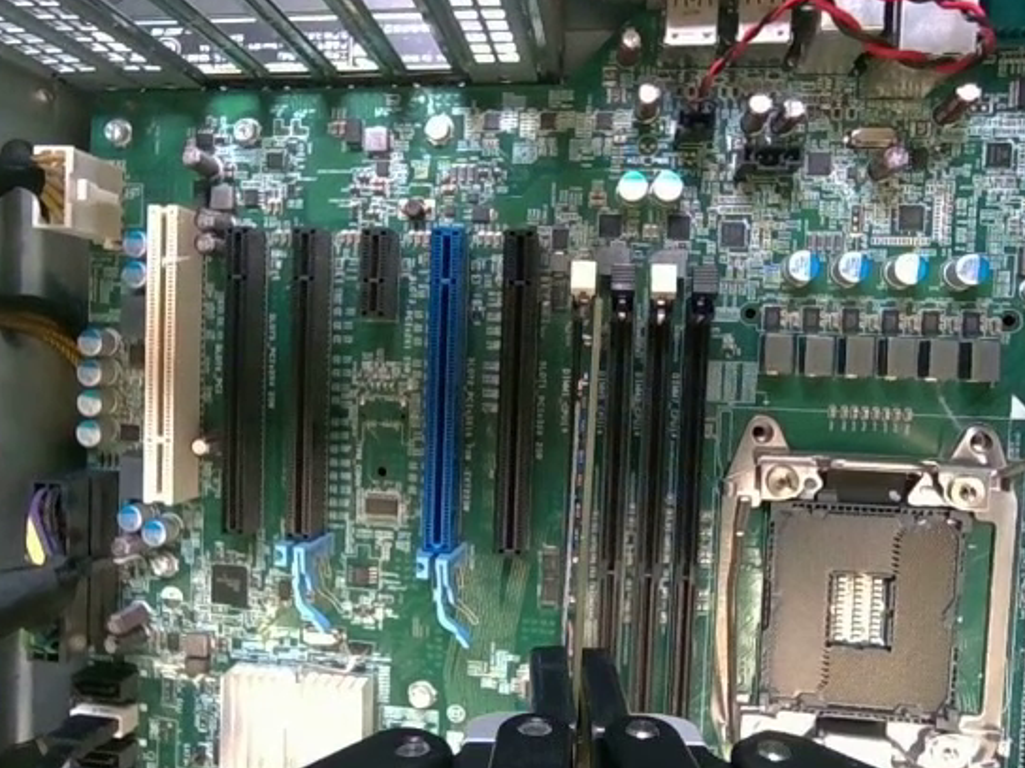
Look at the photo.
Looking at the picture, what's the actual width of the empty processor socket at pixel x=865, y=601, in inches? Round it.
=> 2 in
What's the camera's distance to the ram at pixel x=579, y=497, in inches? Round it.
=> 8 in
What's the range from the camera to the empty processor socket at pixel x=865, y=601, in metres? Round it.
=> 0.20 m
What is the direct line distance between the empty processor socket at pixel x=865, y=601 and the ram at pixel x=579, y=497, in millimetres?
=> 83 mm
